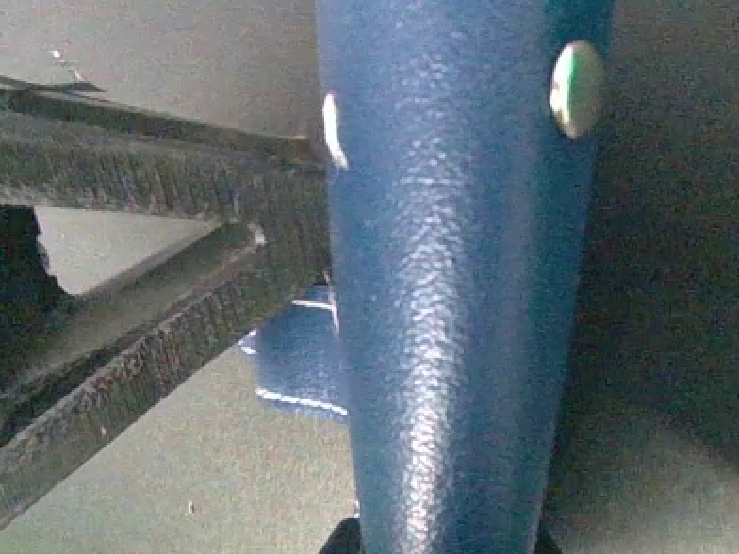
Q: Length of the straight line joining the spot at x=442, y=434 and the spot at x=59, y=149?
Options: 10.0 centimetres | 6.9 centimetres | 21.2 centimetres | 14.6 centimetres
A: 6.9 centimetres
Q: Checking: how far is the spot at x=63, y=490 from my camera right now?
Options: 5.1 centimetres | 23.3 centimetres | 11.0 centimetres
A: 23.3 centimetres
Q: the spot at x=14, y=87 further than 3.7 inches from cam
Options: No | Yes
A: Yes
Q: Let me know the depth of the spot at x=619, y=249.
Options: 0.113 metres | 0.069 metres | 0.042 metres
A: 0.113 metres
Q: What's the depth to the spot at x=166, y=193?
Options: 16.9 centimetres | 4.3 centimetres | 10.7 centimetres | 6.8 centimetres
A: 10.7 centimetres
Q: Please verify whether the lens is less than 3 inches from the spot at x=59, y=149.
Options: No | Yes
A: No
